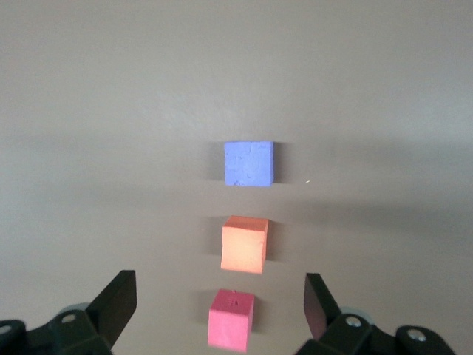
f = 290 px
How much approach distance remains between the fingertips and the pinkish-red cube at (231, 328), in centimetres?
roughly 23.7cm
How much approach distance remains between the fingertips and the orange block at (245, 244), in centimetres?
roughly 20.4cm
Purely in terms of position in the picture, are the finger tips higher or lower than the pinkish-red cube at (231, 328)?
higher
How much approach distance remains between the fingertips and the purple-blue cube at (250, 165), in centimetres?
roughly 21.4cm
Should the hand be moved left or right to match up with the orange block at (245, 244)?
right
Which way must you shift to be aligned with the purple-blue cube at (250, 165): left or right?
right
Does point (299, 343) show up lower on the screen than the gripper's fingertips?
yes
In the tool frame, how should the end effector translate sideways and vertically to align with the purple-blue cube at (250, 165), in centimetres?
right 2.5cm, up 6.4cm
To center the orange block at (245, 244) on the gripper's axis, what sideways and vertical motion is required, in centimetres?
right 1.9cm, down 3.8cm
